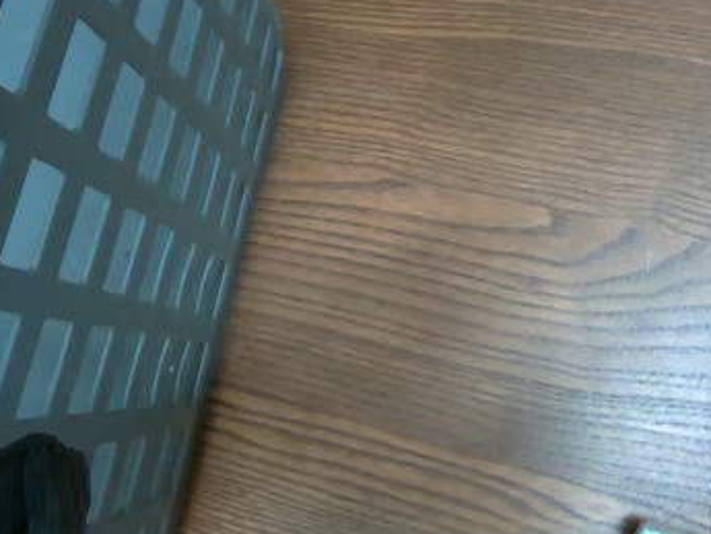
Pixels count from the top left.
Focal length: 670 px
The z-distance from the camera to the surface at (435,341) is 0.322 meters.
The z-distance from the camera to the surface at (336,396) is 0.328 meters.
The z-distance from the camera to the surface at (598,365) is 0.304 meters.
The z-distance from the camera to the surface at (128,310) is 0.233 meters.
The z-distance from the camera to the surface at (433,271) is 0.329 meters.
